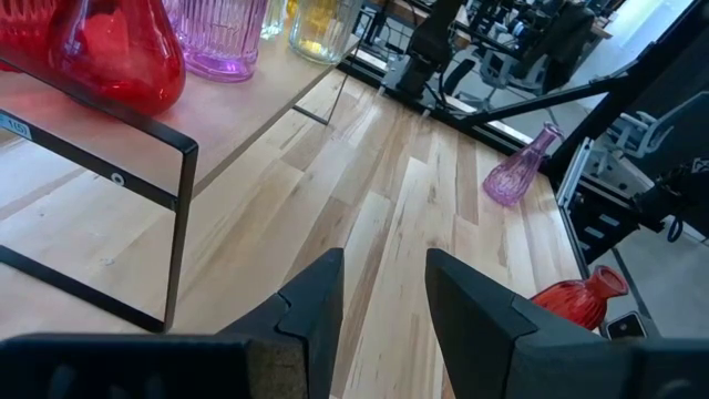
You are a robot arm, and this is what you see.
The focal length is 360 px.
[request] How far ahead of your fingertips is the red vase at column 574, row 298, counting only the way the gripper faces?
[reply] 9.3 in
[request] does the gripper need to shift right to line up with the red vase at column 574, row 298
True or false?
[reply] true
